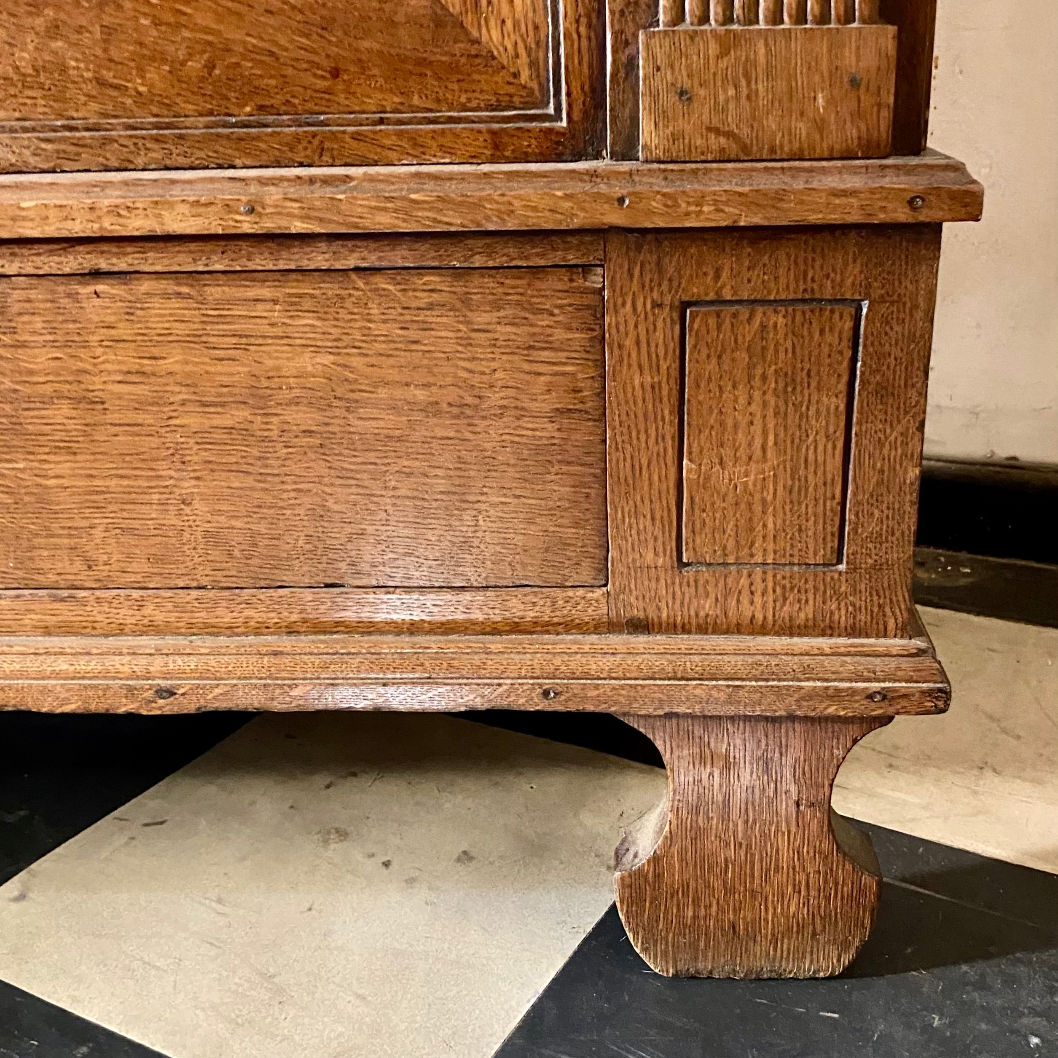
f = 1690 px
Edge to edge, how wide is the curved cabinet foot, in centimeters?
12.0cm
